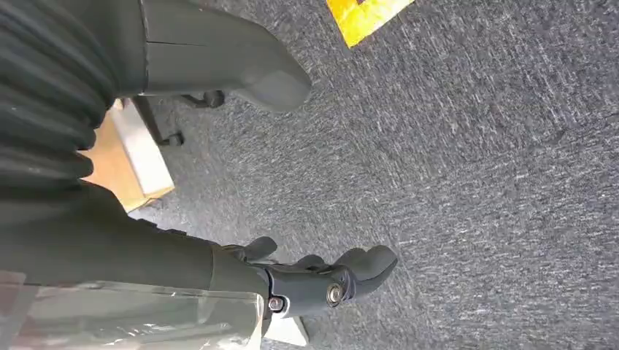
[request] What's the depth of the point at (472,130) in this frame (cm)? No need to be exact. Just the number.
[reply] 61
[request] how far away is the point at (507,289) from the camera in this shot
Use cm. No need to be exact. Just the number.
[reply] 65
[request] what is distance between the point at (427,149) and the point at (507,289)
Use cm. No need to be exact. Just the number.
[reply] 34
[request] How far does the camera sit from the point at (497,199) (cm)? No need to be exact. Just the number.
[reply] 62
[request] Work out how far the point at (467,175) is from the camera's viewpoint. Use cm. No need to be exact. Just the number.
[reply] 64
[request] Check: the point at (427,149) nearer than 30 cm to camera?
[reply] No.
